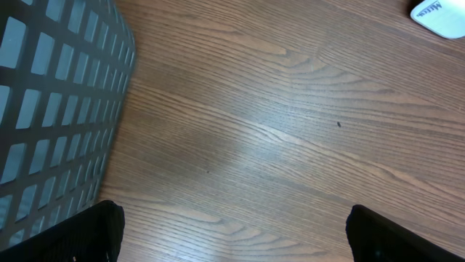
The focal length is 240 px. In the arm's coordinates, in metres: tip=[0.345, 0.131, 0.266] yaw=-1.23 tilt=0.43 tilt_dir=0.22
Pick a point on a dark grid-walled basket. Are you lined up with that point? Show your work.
Dark grid-walled basket: at (68, 50)
Spot straight below the gripper: (222, 147)
Gap right in the picture ≈ -0.121 m
Gap up in the picture ≈ 0.092 m
Picture right, in the arm's axes = (cos(yaw), sin(yaw)) = (cos(-1.23), sin(-1.23)) = (0.334, -0.942)
Picture up, in the arm's axes = (-sin(yaw), cos(yaw)) = (0.942, 0.334)
Move = gap right · picture right + gap up · picture up = -0.121 · (0.334, -0.942) + 0.092 · (0.942, 0.334) = (0.046, 0.145) m
Goal = tip + move = (0.345, 0.131) + (0.046, 0.145) = (0.391, 0.276) m
Length of the move = √(0.046² + 0.145²) = 0.152 m
Lined up (within 0.02 m)? 0.152 ≥ 0.02, so no
